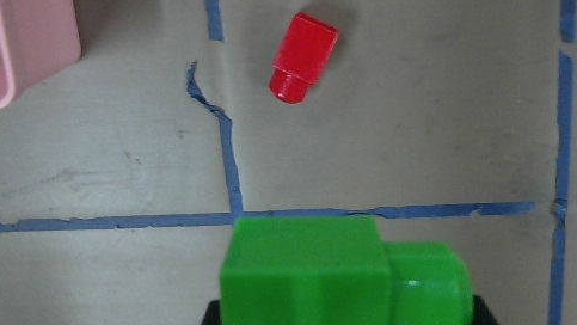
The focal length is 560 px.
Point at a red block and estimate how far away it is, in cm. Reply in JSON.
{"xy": [308, 42], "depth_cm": 35.3}
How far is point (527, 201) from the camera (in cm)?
40.4
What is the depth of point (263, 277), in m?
0.121
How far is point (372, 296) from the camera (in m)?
0.121
